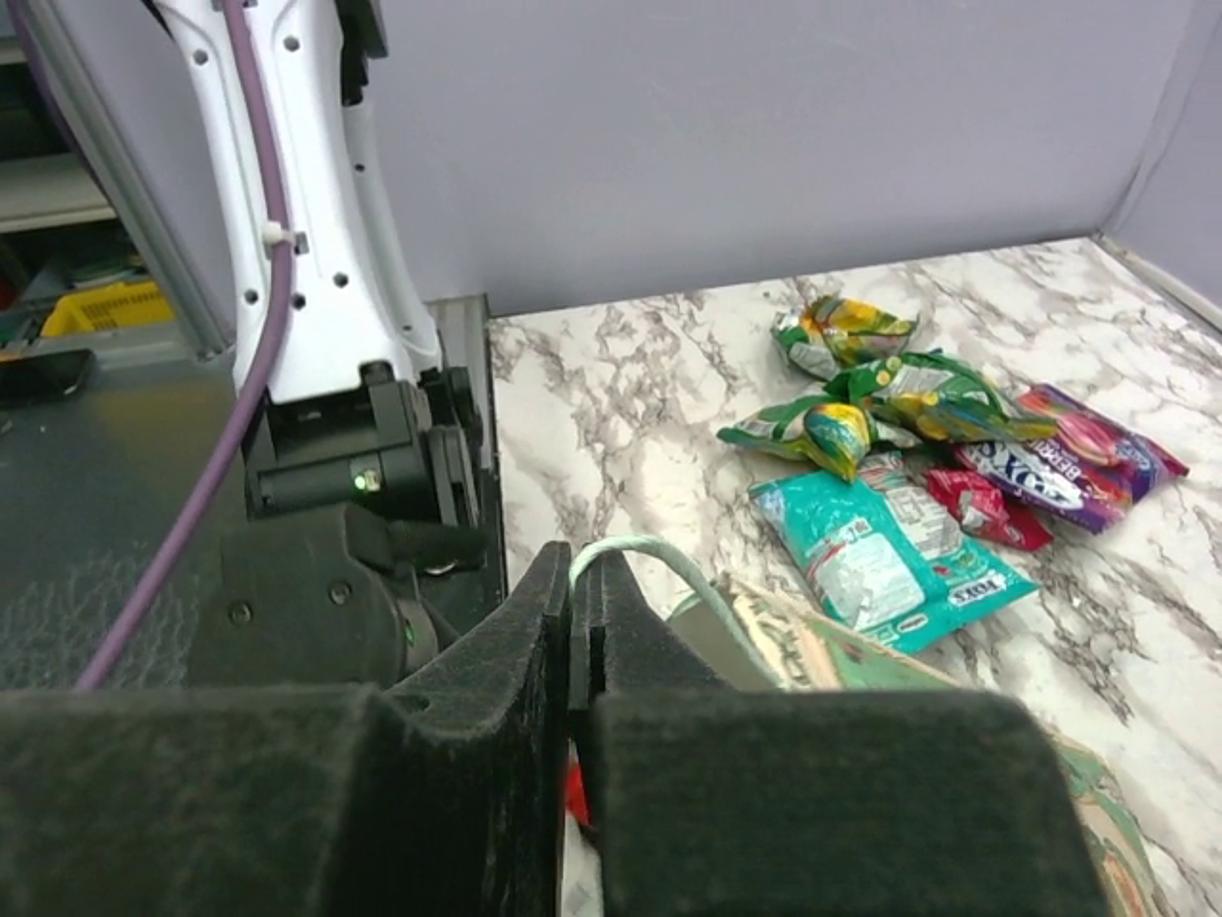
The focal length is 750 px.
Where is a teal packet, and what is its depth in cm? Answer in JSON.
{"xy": [888, 562], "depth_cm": 51.1}
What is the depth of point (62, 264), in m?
2.35
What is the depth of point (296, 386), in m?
0.28
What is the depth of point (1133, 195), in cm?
85.1
